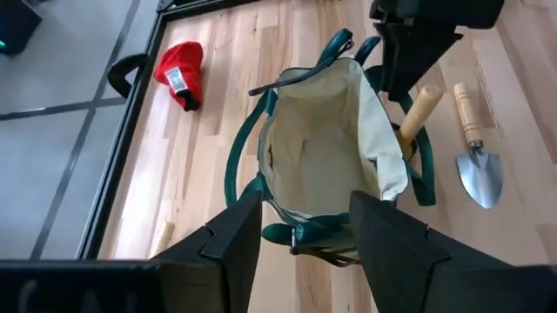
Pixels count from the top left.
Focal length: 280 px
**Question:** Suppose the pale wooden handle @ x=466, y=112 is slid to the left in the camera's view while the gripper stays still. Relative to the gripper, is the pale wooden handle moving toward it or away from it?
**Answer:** toward it

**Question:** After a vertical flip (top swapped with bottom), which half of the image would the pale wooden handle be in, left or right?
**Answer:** right

